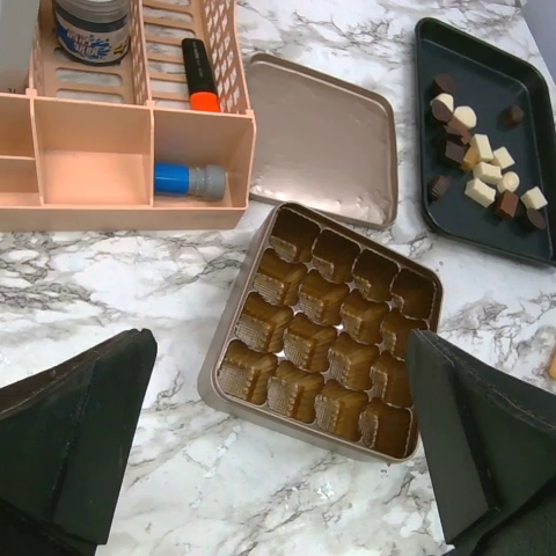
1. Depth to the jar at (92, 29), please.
39 centimetres
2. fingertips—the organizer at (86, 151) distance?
32 centimetres
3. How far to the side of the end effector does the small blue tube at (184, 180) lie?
9 centimetres left
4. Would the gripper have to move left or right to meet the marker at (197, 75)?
Left
